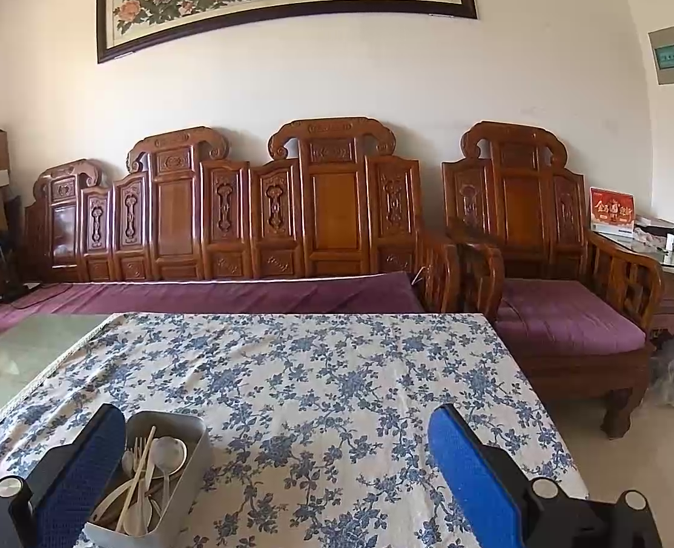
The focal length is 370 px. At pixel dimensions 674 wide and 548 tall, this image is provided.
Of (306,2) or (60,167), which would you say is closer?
(306,2)

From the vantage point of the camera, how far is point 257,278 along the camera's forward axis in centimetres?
154.3

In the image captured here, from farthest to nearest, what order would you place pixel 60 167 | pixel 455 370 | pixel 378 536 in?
pixel 60 167
pixel 455 370
pixel 378 536

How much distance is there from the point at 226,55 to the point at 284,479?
1.653 metres

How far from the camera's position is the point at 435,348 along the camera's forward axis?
0.732 metres

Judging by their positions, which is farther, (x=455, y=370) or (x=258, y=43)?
(x=258, y=43)

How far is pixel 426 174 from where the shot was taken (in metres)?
1.528

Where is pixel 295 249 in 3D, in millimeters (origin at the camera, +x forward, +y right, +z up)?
(1525, -170, 101)

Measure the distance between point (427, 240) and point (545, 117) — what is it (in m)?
0.915

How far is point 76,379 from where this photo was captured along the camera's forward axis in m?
0.599

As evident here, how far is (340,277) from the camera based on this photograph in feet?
4.852

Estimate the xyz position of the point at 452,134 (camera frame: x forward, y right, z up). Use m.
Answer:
(1.477, 0.508, 0.595)

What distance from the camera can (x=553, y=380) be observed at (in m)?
0.945

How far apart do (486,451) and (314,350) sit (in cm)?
66.3

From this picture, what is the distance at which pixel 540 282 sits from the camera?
137.0 centimetres

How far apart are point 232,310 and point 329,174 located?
683mm

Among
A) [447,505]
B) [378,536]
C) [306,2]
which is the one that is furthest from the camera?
[306,2]

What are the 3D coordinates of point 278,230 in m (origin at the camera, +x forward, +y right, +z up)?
(1.524, -0.237, 0.183)

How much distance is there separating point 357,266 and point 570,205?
1023 millimetres

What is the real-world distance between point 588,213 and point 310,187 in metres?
1.287

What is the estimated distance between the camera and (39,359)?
0.658 metres

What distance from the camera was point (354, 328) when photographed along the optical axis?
0.828 meters

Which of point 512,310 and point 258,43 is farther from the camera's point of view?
point 258,43
